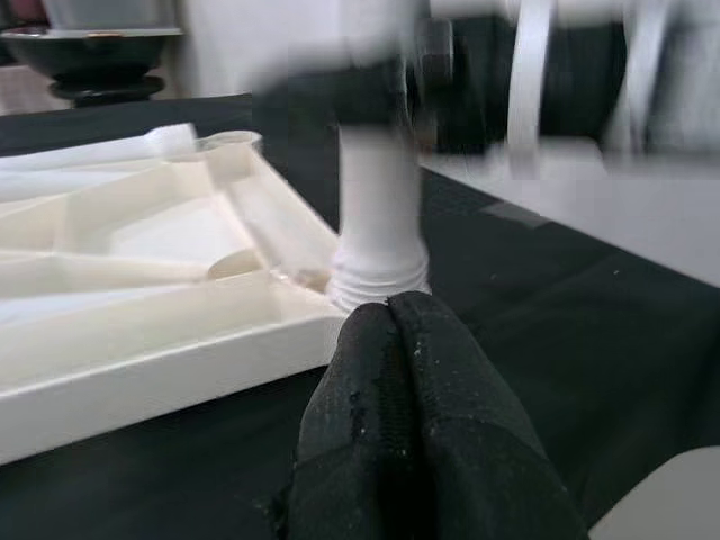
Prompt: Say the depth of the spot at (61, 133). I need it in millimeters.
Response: 751 millimeters

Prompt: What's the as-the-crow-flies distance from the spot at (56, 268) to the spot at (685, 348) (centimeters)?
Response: 38.5 centimeters

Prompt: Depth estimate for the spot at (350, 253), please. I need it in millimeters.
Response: 248 millimeters

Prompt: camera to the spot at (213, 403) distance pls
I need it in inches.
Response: 9.1 inches

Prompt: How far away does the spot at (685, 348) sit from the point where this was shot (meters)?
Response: 0.304 meters

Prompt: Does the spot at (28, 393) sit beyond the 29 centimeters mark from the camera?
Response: no

